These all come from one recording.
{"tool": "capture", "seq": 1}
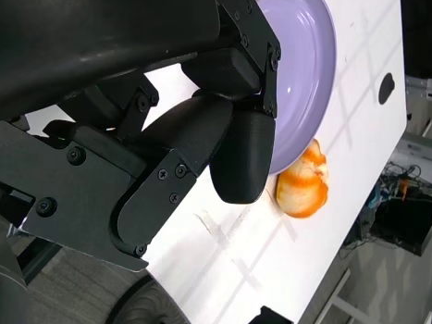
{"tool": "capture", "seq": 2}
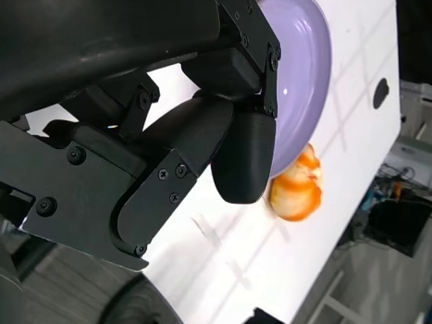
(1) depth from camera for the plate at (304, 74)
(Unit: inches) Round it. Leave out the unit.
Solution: 18
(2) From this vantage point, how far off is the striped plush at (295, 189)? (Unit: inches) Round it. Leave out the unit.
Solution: 19
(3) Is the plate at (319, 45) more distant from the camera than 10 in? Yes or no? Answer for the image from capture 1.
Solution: yes
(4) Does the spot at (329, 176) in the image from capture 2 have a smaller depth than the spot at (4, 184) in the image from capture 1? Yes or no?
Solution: no
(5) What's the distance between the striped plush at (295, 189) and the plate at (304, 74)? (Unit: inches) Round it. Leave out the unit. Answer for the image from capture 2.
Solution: 6
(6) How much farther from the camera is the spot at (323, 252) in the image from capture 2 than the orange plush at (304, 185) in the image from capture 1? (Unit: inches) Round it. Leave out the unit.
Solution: 11
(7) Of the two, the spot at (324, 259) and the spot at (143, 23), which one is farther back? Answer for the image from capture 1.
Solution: spot at (324, 259)
